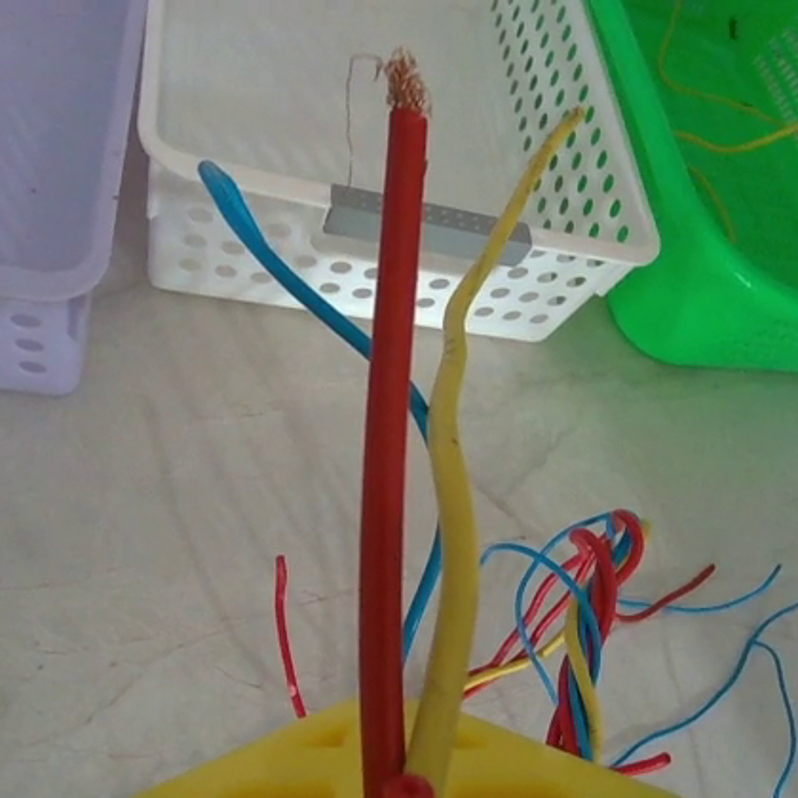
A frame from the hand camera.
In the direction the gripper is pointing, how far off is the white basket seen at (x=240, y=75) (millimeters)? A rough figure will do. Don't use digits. Three hundred sixty-two millimetres
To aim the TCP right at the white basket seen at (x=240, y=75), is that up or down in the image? Up
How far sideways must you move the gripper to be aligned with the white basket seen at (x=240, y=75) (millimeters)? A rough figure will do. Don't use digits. Left by seventy-four millimetres
